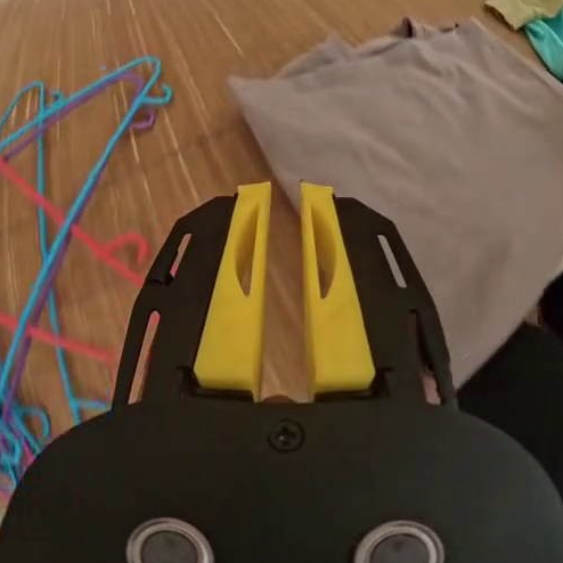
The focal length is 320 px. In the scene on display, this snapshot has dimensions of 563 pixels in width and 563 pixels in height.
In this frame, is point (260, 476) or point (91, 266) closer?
point (260, 476)

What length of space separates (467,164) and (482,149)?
32 mm

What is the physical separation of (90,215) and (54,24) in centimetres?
42.7

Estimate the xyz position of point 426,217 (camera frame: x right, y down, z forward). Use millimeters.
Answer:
(127, -51, 260)

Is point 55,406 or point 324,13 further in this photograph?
point 324,13

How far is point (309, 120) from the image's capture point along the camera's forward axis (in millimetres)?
282

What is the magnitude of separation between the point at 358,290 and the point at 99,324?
0.254 metres

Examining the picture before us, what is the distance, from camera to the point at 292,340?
26.4 centimetres

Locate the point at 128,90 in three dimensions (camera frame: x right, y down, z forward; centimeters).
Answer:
(-19.0, -21.6, 31.5)

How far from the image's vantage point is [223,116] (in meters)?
0.307

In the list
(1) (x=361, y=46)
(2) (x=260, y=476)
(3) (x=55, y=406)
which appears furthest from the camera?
(1) (x=361, y=46)

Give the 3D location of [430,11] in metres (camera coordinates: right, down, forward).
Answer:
(0.255, -0.433, 0.372)

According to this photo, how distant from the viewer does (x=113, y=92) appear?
31.5 cm

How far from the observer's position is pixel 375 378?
71 mm

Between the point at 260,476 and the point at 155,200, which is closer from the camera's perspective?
the point at 260,476

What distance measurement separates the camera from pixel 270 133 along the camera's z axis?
28.0 cm

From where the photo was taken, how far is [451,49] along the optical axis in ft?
1.036

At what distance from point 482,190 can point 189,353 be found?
30.2 centimetres

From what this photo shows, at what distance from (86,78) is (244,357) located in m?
0.446

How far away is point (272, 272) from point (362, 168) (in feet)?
0.403

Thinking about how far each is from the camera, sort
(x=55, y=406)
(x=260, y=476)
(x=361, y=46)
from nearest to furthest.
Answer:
(x=260, y=476), (x=55, y=406), (x=361, y=46)

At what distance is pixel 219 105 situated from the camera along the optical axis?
31.1 centimetres

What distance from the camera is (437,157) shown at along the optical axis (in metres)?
0.272
